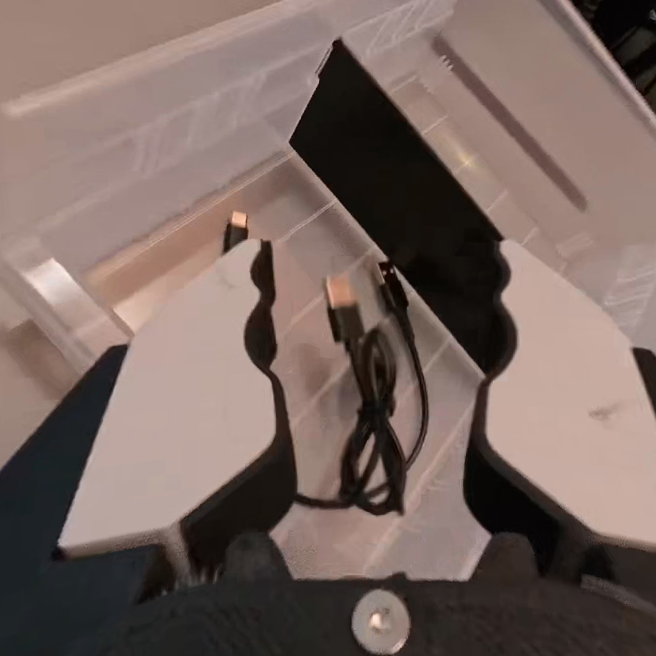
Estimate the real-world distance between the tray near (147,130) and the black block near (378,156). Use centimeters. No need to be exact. 11 centimetres
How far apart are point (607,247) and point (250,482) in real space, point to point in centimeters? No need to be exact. 34 centimetres
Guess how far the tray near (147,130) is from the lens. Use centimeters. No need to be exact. 17 centimetres
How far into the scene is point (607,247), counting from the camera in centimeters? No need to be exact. 32 centimetres
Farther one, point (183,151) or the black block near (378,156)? the black block near (378,156)
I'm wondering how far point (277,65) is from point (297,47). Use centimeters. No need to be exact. 1 centimetre
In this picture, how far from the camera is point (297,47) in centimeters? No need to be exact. 19 centimetres
